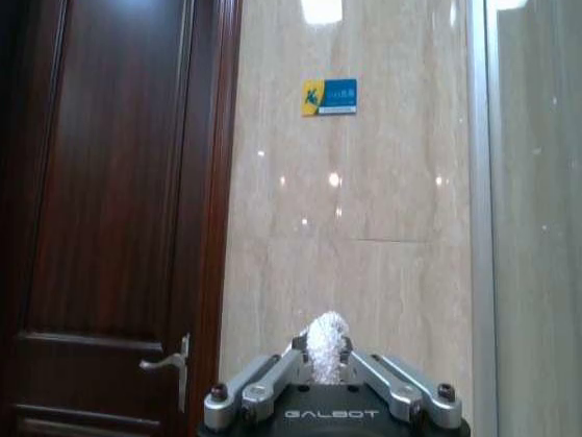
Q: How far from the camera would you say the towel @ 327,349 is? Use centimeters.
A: 18.9 cm
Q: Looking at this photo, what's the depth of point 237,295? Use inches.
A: 29.1 in
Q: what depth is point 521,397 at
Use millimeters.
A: 591 mm
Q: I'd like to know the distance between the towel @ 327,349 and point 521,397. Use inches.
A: 23.6 in
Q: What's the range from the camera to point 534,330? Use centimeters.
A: 61.0 cm
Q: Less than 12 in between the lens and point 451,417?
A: yes
